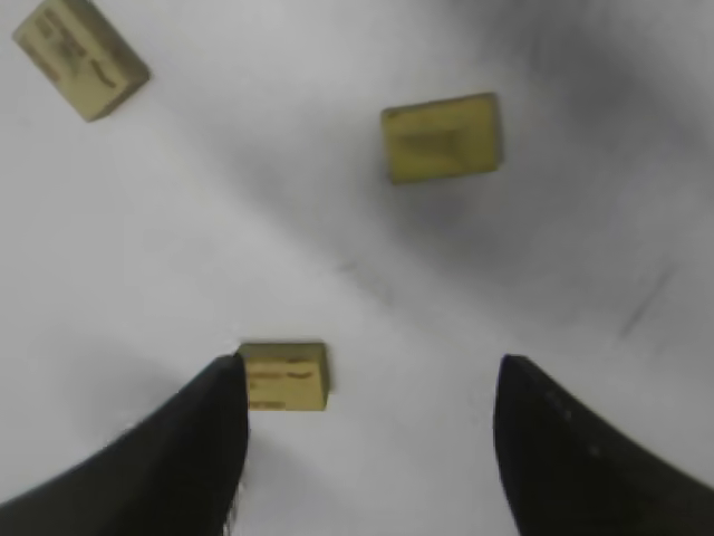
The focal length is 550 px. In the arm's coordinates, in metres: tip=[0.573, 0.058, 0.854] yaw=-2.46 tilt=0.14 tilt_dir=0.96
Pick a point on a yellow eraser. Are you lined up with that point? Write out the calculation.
Yellow eraser: at (70, 41)
Going straight down, the gripper lands at: (395, 265)
Gap right in the image ~ -0.096 m
Gap up in the image ~ 0.071 m
Image right, in the arm's axes = (cos(yaw), sin(yaw)) = (cos(-2.46), sin(-2.46)) = (-0.777, -0.630)
Image up, in the arm's axes = (-sin(yaw), cos(yaw)) = (0.630, -0.777)
Move = gap right * image right + gap up * image up = -0.096 * (-0.777, -0.630) + 0.071 * (0.630, -0.777) = (0.119, 0.005) m
Goal = tip + move = (0.573, 0.058) + (0.119, 0.005) = (0.692, 0.063) m
Length of the move = sqrt(0.119**2 + 0.005**2) = 0.119 m
Lined up (within 0.02 m)? 0.119 >= 0.02, so no
